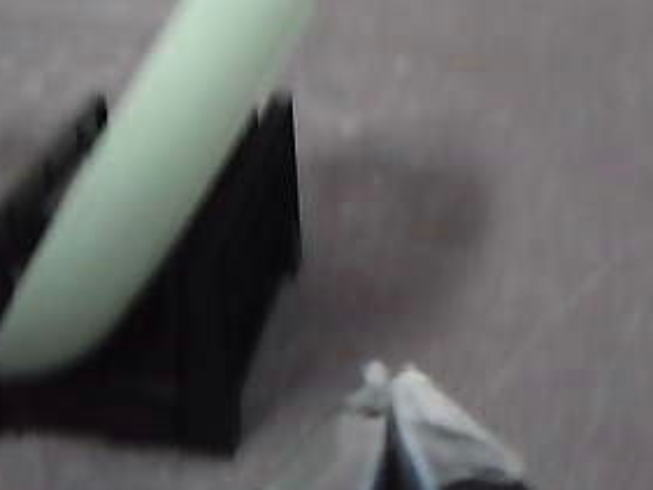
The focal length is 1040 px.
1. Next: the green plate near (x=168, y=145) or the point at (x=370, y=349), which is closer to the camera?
The green plate near (x=168, y=145)
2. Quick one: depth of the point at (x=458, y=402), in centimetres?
36.3 cm
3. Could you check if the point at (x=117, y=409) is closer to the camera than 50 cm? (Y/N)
Y
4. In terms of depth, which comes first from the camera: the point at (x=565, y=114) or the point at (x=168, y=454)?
The point at (x=168, y=454)
